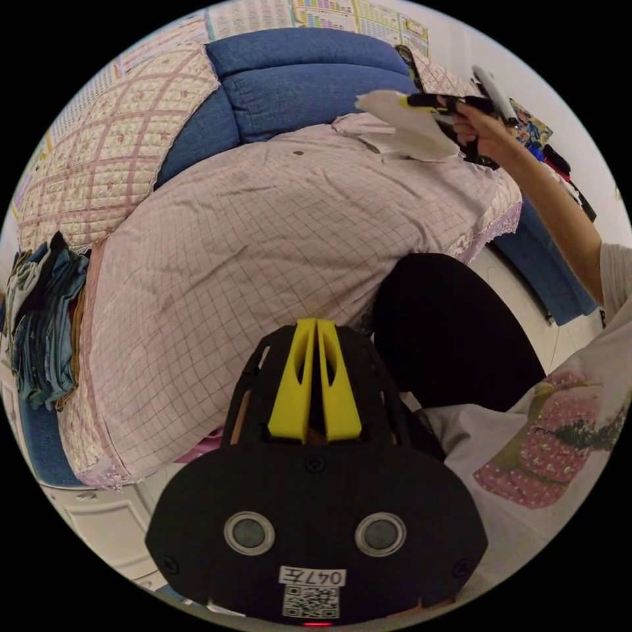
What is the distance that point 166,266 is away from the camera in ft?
1.164

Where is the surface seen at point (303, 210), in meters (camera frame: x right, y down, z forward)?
(-0.034, -0.247, 0.365)

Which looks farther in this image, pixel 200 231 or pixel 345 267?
pixel 200 231

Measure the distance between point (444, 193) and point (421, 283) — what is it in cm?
40.7

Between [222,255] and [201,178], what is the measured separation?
0.539m

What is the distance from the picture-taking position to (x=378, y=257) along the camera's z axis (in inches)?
12.59

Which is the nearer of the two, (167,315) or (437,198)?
(167,315)

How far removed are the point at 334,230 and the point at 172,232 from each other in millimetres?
481

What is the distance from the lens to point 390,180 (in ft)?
1.361

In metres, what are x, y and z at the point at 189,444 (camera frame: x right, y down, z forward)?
(-0.237, 0.222, 0.244)

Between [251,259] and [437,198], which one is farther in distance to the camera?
[437,198]

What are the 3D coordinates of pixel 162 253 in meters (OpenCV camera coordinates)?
(-0.428, -0.191, 0.376)

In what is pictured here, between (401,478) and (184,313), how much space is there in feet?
1.284

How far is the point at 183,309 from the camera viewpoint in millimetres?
304

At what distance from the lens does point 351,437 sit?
6.0 cm

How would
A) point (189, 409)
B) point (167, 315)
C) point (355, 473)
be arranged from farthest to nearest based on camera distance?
point (167, 315) > point (189, 409) > point (355, 473)

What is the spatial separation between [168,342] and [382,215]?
50.9 centimetres

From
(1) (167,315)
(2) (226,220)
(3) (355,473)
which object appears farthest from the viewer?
(2) (226,220)

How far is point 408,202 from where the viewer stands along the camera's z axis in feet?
1.227

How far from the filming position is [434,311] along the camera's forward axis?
27.6cm

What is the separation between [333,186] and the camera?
39.9cm

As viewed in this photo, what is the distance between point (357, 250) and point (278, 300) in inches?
6.57

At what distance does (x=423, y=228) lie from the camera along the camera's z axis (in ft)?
1.139
